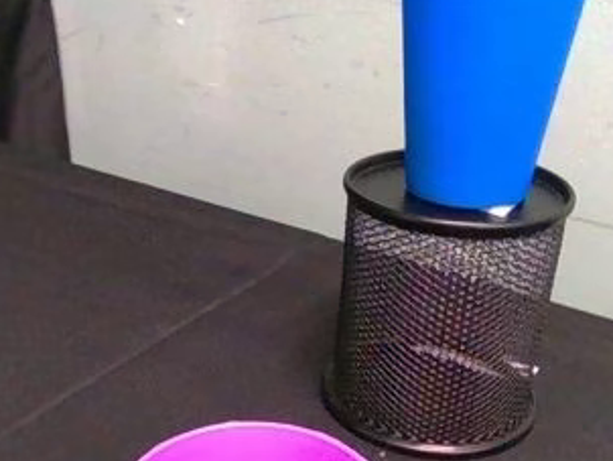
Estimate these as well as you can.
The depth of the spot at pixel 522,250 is 0.287 m.
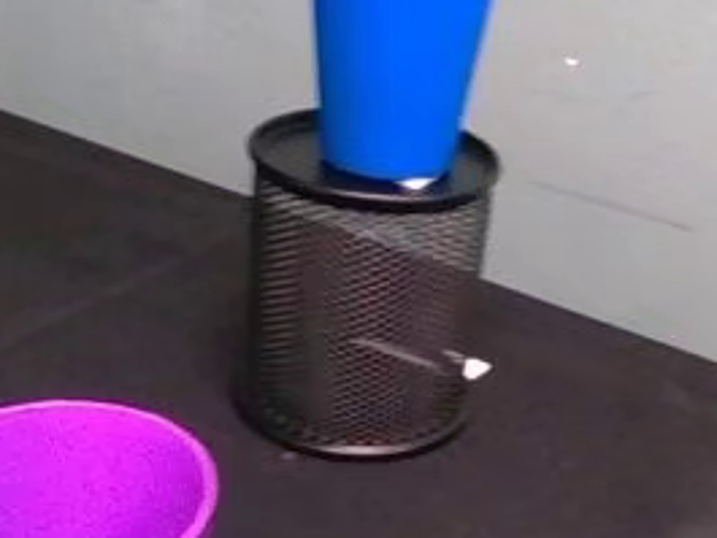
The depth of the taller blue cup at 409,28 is 0.317 m.
